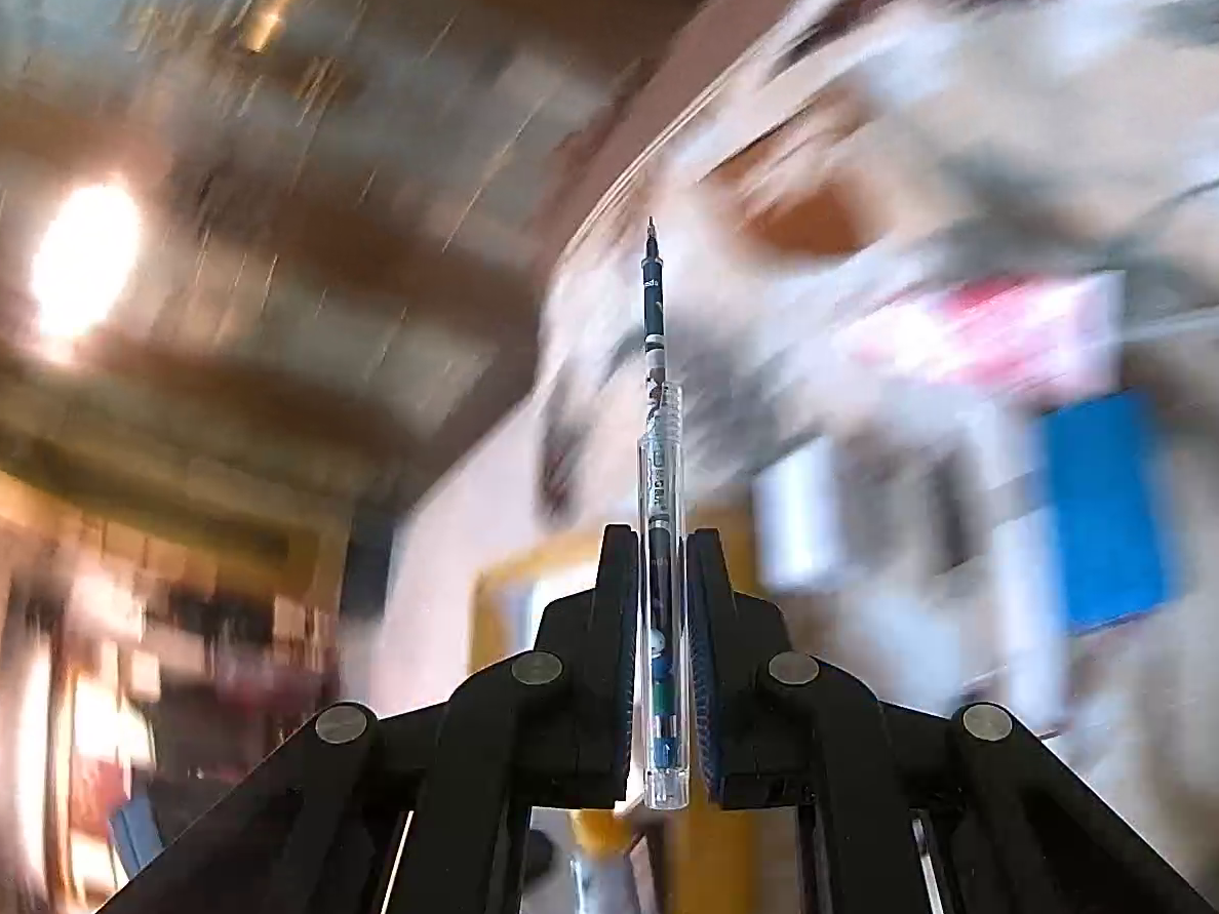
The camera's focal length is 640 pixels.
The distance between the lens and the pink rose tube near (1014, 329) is 7.0 in.
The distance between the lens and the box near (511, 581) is 15.9 in.
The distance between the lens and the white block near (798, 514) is 8.4 in.
